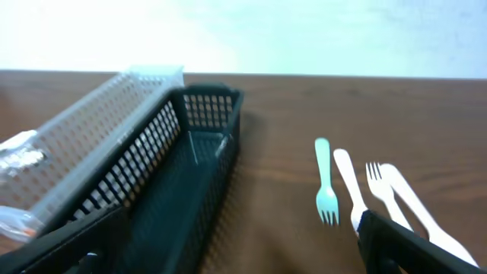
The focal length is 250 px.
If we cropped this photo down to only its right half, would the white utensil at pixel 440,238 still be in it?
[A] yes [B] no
[A] yes
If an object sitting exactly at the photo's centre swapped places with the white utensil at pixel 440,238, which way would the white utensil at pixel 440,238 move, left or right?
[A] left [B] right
[A] left
